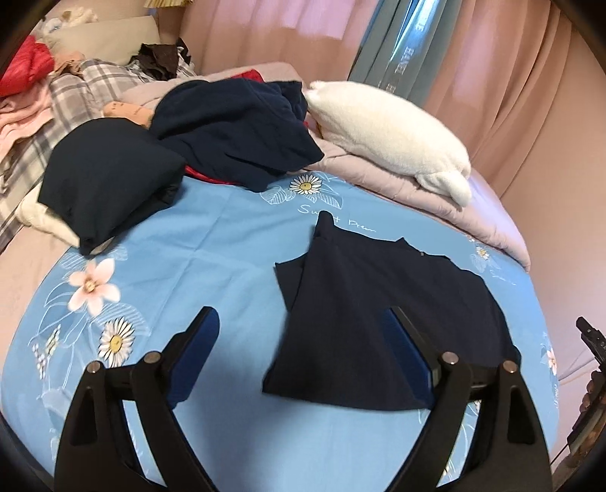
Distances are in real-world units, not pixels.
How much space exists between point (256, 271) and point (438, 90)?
4.281 feet

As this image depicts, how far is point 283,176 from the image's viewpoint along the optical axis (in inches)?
20.34

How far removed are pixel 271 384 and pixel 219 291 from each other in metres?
0.15

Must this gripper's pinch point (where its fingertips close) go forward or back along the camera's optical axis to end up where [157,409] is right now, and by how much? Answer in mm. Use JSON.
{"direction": "back", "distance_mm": 86}

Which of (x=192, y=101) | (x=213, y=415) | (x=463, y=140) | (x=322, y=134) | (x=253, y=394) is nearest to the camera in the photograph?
(x=213, y=415)

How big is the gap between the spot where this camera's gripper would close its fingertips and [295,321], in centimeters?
16.0

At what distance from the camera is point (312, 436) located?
0.685 ft

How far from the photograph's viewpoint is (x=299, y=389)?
241mm

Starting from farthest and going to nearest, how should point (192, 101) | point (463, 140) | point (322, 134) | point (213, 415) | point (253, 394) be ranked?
1. point (463, 140)
2. point (322, 134)
3. point (192, 101)
4. point (253, 394)
5. point (213, 415)

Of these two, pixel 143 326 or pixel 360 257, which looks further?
pixel 360 257

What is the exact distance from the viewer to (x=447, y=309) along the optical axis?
0.38m

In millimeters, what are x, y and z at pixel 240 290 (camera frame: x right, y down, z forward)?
(-91, 62, 322)

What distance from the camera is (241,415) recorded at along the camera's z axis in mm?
208

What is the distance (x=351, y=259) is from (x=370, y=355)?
17.1cm

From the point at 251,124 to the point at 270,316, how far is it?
0.36 metres

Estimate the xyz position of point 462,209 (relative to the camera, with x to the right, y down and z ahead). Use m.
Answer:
(0.504, -0.120, 0.608)

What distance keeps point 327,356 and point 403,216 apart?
443 mm

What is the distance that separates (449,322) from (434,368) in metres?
0.39

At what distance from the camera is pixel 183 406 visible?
0.19 meters

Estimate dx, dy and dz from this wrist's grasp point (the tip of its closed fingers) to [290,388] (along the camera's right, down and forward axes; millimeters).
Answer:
(-16, 133, 108)

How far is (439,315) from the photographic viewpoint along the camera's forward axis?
37.1cm

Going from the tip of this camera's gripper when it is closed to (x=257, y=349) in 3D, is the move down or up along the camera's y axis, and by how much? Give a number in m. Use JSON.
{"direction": "down", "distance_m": 0.095}

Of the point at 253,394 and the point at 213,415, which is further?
the point at 253,394

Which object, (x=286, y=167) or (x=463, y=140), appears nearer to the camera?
(x=286, y=167)

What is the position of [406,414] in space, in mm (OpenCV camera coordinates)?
(146, 237, 241)

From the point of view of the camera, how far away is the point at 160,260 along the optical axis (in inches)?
12.23

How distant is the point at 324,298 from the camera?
0.32 m
